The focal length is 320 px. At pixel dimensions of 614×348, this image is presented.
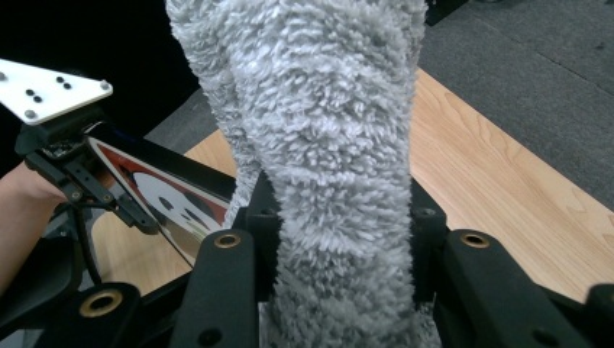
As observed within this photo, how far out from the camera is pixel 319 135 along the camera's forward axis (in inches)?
2.75

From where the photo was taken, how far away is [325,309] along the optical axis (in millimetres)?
73

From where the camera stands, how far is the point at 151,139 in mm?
1363

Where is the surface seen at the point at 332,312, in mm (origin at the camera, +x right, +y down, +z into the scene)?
(6, 32, 72)

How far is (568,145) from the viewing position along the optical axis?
3.215 ft

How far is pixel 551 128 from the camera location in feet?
3.339

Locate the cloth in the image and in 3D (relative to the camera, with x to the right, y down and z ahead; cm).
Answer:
(326, 145), at (0.5, -0.6, 7.0)

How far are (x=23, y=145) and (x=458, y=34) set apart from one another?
1446 mm

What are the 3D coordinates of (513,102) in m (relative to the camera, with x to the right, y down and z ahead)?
(0.729, -0.254, 1.093)

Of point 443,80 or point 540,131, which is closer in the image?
point 540,131

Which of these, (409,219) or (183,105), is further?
(183,105)

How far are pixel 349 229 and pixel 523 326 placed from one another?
0.115 ft

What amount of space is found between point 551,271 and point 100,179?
0.455 m

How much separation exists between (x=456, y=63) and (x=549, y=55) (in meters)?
0.304

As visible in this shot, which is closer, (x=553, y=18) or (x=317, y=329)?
(x=317, y=329)

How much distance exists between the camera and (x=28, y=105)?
0.218 m

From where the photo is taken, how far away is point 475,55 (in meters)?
1.212

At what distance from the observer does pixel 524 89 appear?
1099 millimetres
